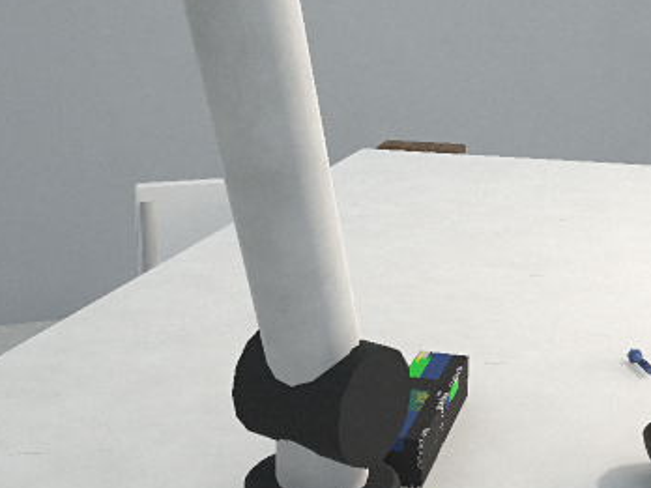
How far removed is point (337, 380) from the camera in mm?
646

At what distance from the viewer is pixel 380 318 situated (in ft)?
3.73

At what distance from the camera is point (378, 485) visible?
69.9 centimetres

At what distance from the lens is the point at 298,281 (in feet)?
2.04

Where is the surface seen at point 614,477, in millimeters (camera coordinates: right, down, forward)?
(213, 173, 785)

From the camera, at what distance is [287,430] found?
670 mm

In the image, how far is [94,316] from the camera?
114.1 centimetres

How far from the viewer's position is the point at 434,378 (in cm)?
87.1

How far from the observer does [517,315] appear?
3.778 feet

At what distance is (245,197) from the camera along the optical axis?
60.4 centimetres
